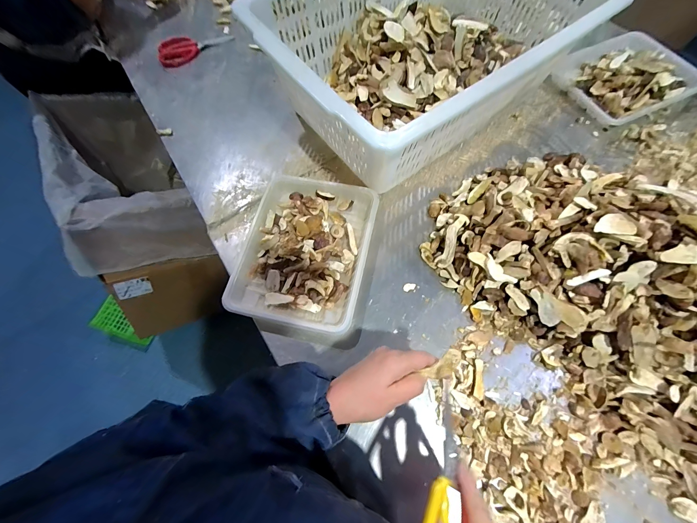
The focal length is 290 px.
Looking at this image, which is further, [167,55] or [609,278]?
[167,55]

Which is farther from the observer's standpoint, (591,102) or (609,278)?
(591,102)

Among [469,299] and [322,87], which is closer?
[322,87]

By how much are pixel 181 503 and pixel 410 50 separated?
26.45 inches

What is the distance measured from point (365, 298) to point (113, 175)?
81.6 centimetres

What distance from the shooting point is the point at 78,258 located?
2.171 feet

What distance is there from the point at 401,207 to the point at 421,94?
0.733 feet

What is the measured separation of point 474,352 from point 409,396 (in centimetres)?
18.4

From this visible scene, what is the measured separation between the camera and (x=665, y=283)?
1.181 feet

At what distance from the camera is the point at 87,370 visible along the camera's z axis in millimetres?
1183

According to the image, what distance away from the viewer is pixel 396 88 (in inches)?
21.55

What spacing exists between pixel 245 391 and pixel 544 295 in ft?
1.325

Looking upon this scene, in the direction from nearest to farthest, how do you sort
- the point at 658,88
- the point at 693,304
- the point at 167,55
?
the point at 693,304, the point at 658,88, the point at 167,55

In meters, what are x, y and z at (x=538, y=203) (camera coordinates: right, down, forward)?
(0.294, -0.089, 0.456)

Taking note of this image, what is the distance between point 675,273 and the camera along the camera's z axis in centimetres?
35.0

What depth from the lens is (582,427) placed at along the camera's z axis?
392 mm

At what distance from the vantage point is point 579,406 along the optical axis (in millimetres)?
402

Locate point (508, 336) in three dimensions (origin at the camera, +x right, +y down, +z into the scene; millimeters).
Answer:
(240, 113, 442)

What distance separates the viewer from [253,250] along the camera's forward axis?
1.630ft

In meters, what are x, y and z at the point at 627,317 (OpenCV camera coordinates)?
(0.355, 0.072, 0.375)

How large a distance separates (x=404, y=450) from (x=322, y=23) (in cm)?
73.3

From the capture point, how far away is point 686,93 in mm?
606

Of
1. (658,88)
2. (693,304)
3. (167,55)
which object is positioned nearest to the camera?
(693,304)
